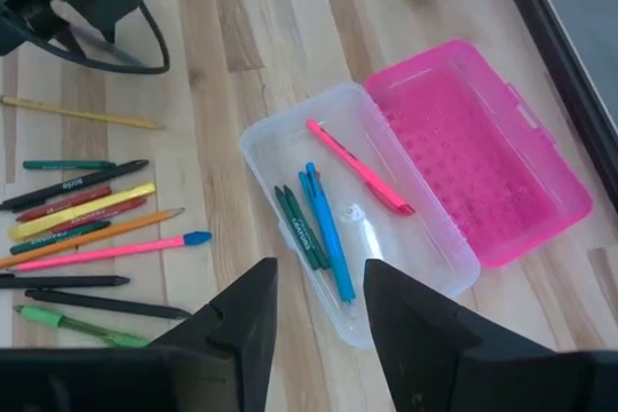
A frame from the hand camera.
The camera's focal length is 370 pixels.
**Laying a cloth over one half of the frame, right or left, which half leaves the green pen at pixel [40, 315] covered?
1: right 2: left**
2: left

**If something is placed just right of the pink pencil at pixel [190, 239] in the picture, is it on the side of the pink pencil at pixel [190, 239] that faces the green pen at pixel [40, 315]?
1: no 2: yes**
1: no

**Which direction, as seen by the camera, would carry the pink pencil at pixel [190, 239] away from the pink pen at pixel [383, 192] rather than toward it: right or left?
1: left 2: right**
1: left

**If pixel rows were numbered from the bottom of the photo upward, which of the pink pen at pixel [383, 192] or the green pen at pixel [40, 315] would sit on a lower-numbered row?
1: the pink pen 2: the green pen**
2: the green pen

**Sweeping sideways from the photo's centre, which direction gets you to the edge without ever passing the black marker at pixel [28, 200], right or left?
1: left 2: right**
2: right

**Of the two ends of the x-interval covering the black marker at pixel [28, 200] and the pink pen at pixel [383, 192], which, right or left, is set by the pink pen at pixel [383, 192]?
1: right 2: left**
1: right

